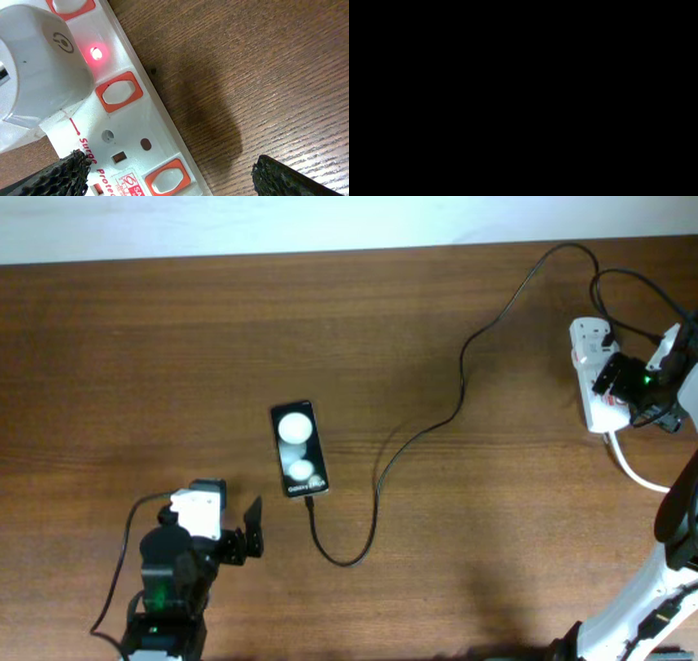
Q1. What is the fingertip distance to the small red light at (96, 54)? Use centimeters. Use a full sentence.
A1. Measured at the fingertips, my distance to the small red light at (96, 54) is 7.1 cm.

Q2. left or right of the gripper, the chunky white plug block at (38, 65)? Use a full sentence.
A2. In the photo, the chunky white plug block at (38, 65) is found to the left of the gripper.

Q3. how far away is the chunky white plug block at (38, 65) from the camera in this shot
Use centimeters. Use a full sentence.
A3. Relative to the camera, the chunky white plug block at (38, 65) sits at a depth of 6.4 cm.

